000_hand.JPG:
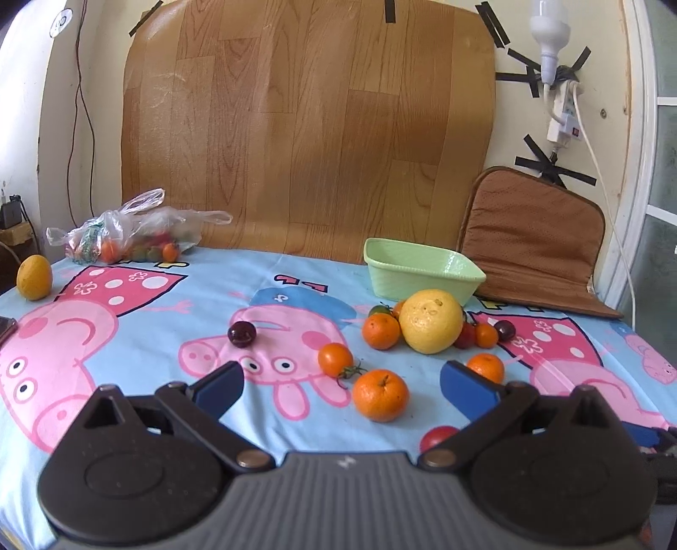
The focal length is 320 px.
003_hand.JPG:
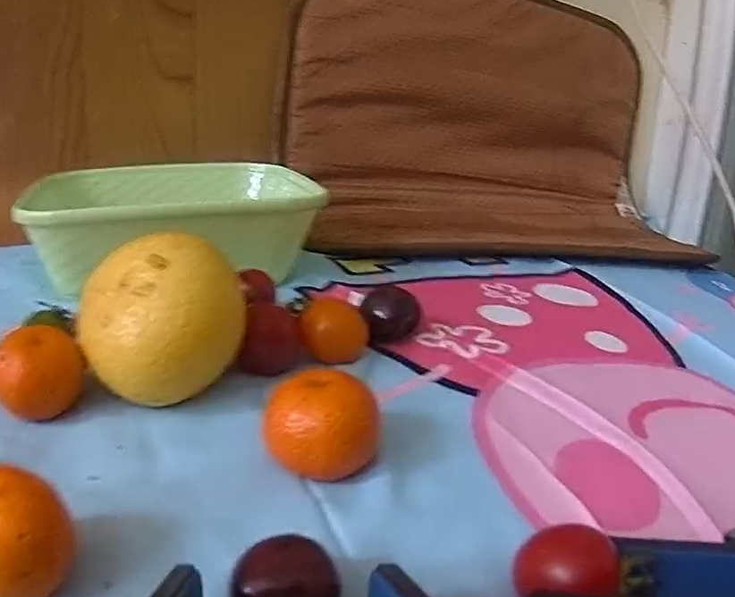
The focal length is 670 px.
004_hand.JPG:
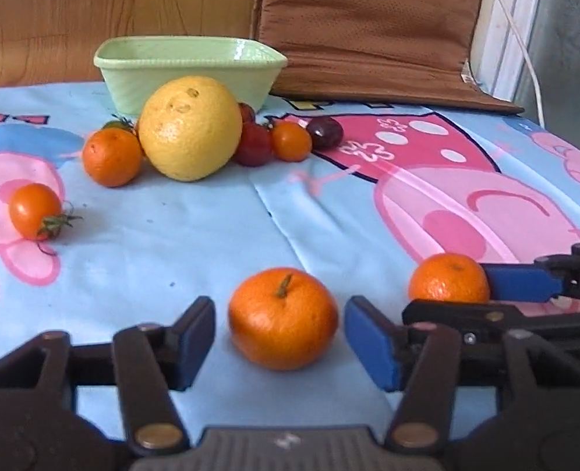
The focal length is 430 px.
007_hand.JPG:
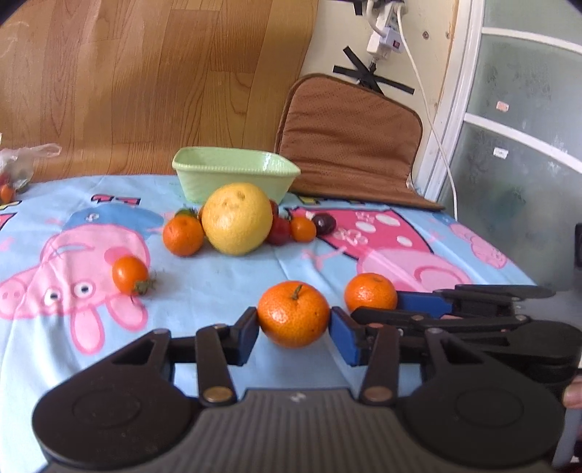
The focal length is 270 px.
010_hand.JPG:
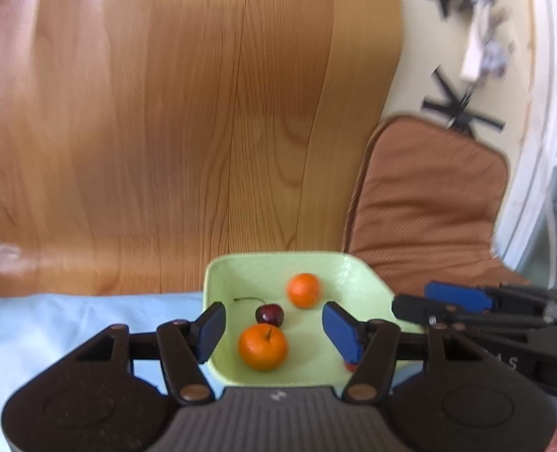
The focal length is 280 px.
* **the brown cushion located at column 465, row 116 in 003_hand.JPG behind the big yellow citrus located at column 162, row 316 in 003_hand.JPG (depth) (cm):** 36.9
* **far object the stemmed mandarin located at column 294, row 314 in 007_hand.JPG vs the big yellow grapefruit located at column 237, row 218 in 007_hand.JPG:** big yellow grapefruit
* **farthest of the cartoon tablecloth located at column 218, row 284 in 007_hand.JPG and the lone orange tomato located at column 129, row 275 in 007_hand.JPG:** cartoon tablecloth
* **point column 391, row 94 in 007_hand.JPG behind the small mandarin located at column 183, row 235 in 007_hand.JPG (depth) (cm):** 32.9
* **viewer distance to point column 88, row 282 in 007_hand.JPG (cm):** 17.2
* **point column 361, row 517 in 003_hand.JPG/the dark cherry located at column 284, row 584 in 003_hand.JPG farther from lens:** point column 361, row 517 in 003_hand.JPG
